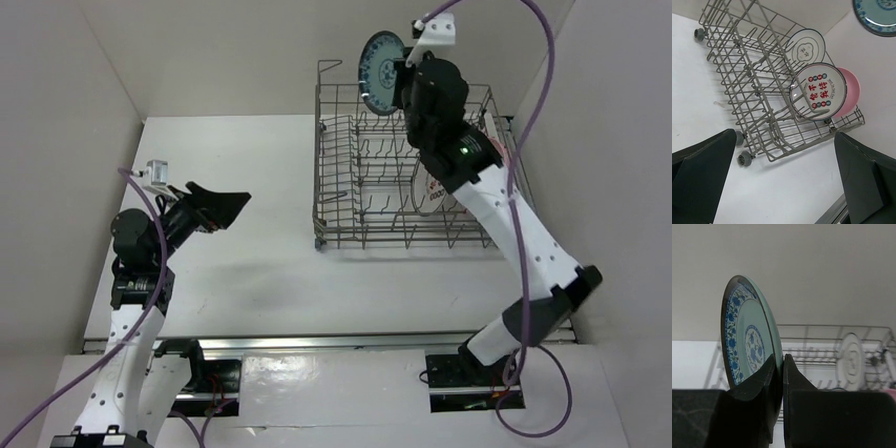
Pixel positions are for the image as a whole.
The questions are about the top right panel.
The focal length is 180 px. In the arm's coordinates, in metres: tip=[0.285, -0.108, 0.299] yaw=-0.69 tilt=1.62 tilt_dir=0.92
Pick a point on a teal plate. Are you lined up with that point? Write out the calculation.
Teal plate: pixel (887, 16)
Going straight down, the gripper lands at: (677, 211)
Offset right in the picture ≈ 0.141 m
Offset up in the picture ≈ 0.275 m
Picture right, in the arm's axes = (cos(yaw), sin(yaw)) = (cos(-0.69), sin(-0.69)) = (0.771, -0.637)
Picture up, in the arm's axes = (-sin(yaw), cos(yaw)) = (0.637, 0.771)
Move = offset right × picture right + offset up × picture up = 0.141 × (0.771, -0.637) + 0.275 × (0.637, 0.771) = (0.284, 0.122) m
Goal = tip + move = (0.285, -0.108) + (0.284, 0.122) = (0.569, 0.014) m
Length of the move = √(0.284² + 0.122²) = 0.309 m
Lined up (within 0.02 m)? 0.309 ≥ 0.02, so no
